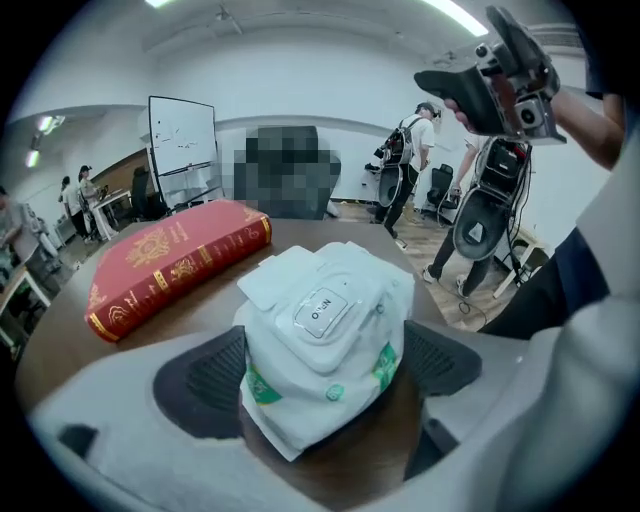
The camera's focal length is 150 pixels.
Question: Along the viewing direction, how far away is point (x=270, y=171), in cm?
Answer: I'd say 63.0cm.

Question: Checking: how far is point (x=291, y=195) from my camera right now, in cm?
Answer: 63.6cm.

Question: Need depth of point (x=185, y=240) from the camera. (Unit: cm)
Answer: That's 16.6cm.

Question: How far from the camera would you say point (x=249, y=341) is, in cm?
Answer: The camera is 9.7cm from point (x=249, y=341).

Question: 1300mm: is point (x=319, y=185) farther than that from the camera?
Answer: No.

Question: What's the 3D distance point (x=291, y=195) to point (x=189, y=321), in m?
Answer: 0.609m

